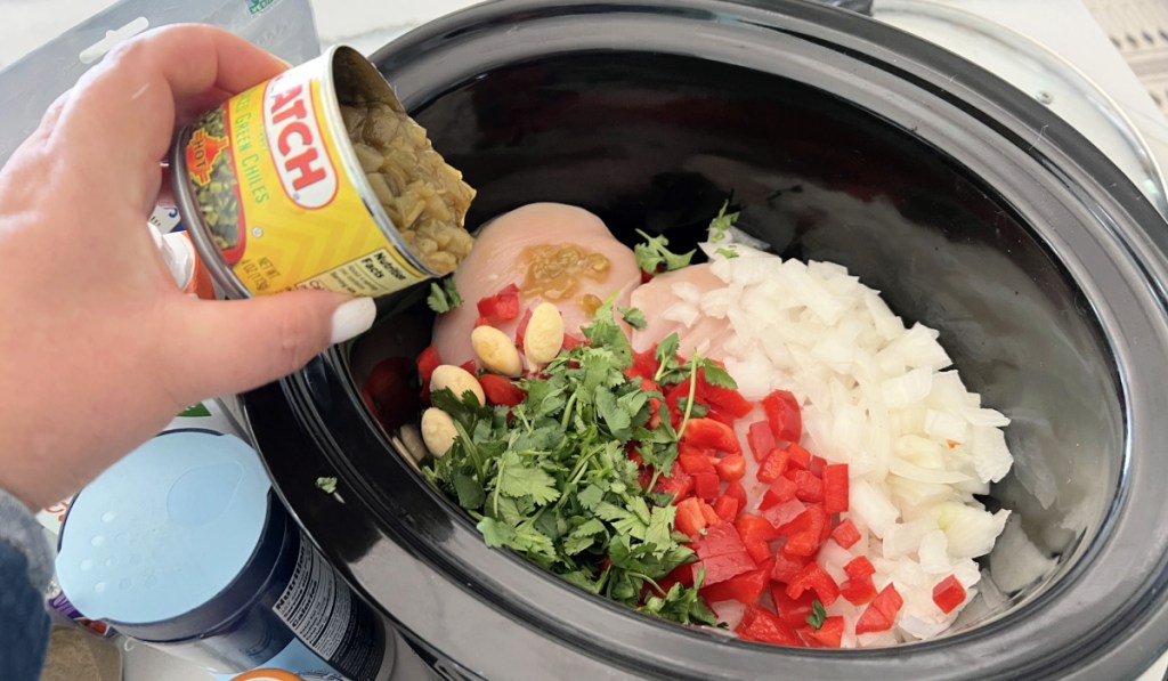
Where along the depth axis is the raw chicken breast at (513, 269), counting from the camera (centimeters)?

47.0

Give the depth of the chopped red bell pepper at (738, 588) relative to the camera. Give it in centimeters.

40.1

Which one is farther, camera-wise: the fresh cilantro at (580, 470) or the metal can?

fresh cilantro

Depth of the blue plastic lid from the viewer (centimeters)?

35.4

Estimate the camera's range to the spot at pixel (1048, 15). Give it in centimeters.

57.7

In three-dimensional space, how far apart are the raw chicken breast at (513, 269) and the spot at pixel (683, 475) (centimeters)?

11.7

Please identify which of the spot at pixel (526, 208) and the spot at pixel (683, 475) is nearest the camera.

spot at pixel (683, 475)

